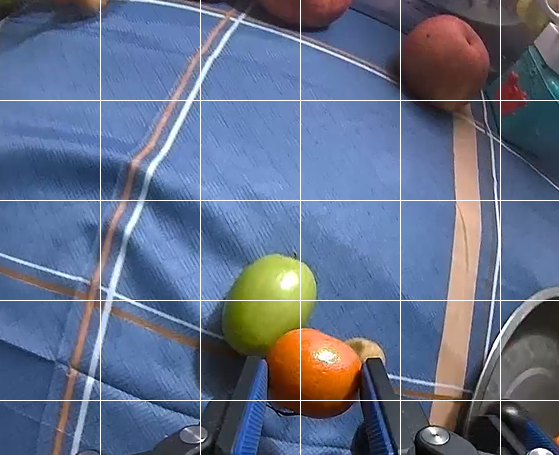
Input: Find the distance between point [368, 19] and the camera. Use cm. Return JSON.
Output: {"estimate_cm": 30.4}
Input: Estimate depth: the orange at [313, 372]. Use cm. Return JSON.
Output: {"estimate_cm": 11.2}
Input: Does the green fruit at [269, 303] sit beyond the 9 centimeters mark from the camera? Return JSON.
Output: {"estimate": true}
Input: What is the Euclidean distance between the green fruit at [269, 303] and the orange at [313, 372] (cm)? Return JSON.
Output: {"estimate_cm": 4.7}
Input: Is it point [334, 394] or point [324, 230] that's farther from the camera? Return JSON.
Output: {"estimate": "point [324, 230]"}
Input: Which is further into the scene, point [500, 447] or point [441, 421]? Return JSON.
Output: {"estimate": "point [441, 421]"}
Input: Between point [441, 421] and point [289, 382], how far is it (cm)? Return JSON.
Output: {"estimate_cm": 13.7}
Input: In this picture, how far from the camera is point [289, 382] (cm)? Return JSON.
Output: {"estimate_cm": 11.4}
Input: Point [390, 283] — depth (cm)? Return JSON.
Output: {"estimate_cm": 20.4}
